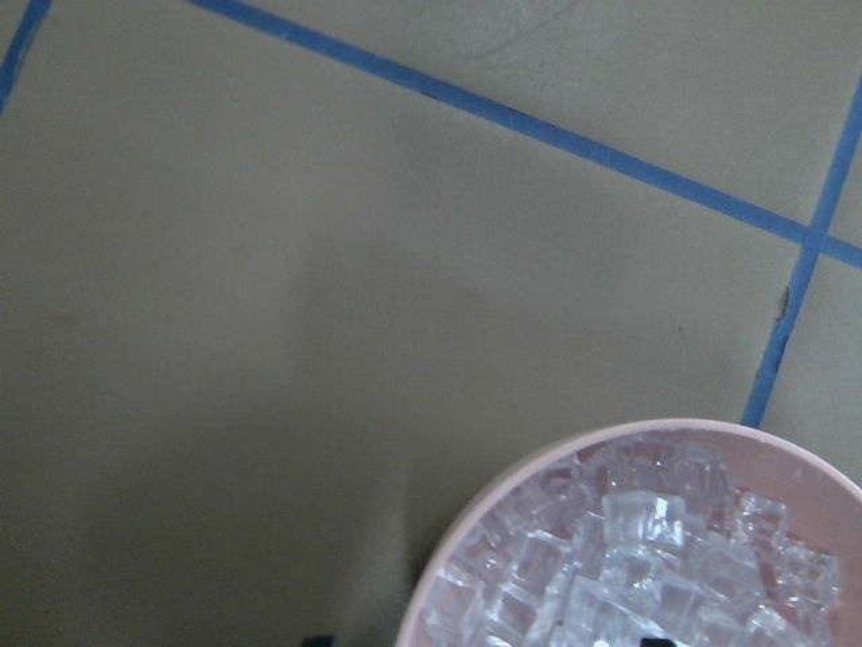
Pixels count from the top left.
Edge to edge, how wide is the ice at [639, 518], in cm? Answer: About 2.0 cm
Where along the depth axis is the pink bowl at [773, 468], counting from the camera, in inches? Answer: About 9.6 in
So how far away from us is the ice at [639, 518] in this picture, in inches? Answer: About 9.3 in
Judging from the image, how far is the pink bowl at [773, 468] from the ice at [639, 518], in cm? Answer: About 5.8 cm
